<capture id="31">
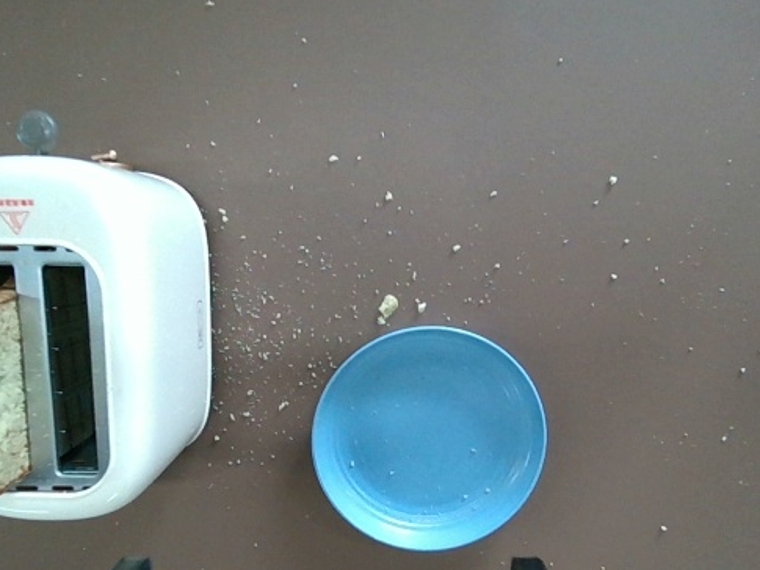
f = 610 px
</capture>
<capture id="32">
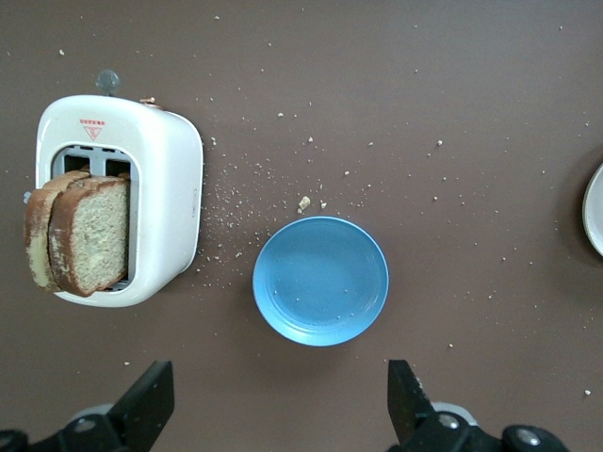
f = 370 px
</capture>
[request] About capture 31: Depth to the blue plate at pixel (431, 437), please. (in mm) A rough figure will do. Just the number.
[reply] 533
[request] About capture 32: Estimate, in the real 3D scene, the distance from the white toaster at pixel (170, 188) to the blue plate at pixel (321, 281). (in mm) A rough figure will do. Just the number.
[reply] 262
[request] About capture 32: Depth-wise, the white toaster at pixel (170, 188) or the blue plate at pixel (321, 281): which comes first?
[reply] white toaster
